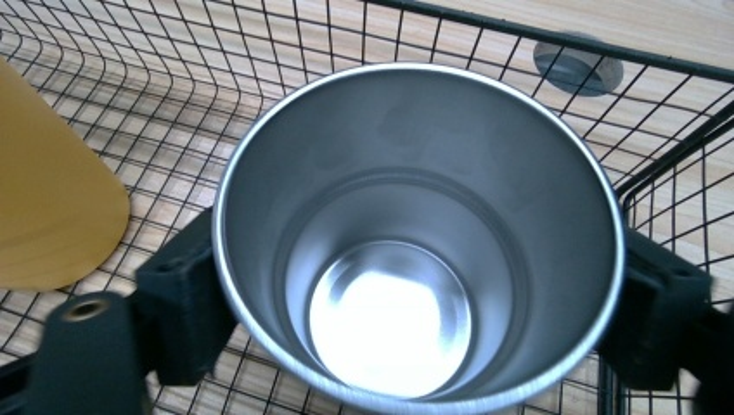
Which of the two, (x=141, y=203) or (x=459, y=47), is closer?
(x=141, y=203)

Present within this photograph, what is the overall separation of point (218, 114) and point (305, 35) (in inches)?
2.76

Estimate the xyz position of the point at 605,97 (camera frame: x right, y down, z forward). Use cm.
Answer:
(12.9, -5.9, 20.2)

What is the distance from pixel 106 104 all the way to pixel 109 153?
0.03m

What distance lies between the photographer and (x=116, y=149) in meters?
0.18

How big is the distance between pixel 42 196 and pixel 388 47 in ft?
0.57

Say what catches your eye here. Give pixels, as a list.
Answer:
- wire basket [554, 52]

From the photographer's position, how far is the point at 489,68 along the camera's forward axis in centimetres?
21.0

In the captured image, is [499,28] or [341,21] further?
[341,21]

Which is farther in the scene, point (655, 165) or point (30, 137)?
point (655, 165)

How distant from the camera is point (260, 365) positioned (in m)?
0.14

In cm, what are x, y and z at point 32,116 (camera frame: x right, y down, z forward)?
(-9.9, -2.7, 11.1)

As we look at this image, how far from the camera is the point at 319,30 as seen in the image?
21.8cm

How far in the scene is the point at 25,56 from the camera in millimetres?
207

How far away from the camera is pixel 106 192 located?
0.484 feet

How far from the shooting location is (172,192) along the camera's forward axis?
0.564 ft

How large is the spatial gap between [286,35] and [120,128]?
10.2cm

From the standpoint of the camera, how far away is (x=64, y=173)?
124 mm
